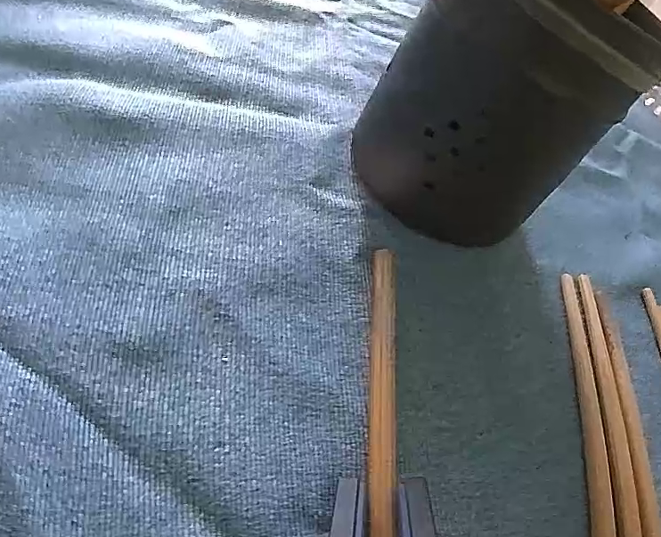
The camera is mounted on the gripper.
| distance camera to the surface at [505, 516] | 13.1 cm. |
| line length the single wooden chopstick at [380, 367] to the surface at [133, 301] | 6.8 cm. |
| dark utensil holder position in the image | [498, 116] |
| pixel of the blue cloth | [26, 205] |
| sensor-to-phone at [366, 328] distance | Phone not visible. |
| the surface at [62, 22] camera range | 20.2 cm. |
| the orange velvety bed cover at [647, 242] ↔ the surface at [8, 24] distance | Not in the image. |
